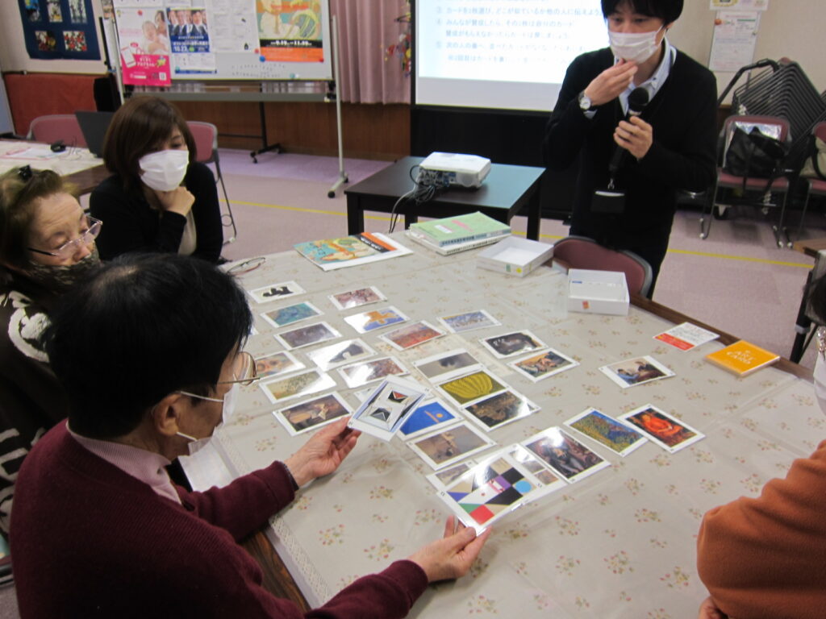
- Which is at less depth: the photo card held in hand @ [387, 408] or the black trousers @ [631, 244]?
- The photo card held in hand, by the look of it.
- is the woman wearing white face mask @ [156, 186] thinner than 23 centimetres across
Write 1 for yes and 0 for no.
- 0
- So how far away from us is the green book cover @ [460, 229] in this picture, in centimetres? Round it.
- About 219 centimetres.
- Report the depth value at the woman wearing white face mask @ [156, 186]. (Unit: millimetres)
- The camera is 2148 millimetres from the woman wearing white face mask @ [156, 186].
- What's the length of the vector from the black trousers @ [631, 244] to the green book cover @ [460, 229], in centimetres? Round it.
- Around 45 centimetres.
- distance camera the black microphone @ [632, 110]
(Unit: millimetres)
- Looks like 2017 millimetres.
